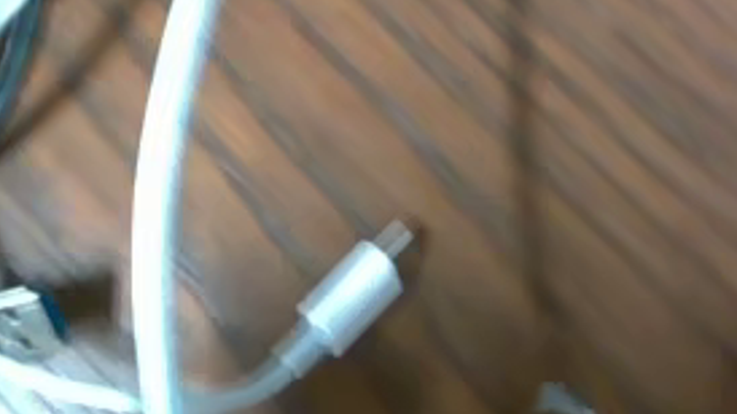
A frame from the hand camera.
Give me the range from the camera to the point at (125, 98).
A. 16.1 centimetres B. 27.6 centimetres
A. 16.1 centimetres
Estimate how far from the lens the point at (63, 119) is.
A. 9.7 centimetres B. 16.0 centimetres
B. 16.0 centimetres
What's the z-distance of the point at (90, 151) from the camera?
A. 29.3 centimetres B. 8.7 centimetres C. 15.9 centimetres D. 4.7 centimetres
C. 15.9 centimetres
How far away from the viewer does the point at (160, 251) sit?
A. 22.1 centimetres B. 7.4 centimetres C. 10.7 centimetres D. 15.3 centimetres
D. 15.3 centimetres
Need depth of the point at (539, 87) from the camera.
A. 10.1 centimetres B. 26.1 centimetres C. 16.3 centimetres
C. 16.3 centimetres
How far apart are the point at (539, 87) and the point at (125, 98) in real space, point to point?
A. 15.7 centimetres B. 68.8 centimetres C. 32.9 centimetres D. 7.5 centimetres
D. 7.5 centimetres
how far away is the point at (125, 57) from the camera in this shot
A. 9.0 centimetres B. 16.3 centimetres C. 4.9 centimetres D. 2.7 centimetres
B. 16.3 centimetres
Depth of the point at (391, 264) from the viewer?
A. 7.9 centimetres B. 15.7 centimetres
B. 15.7 centimetres
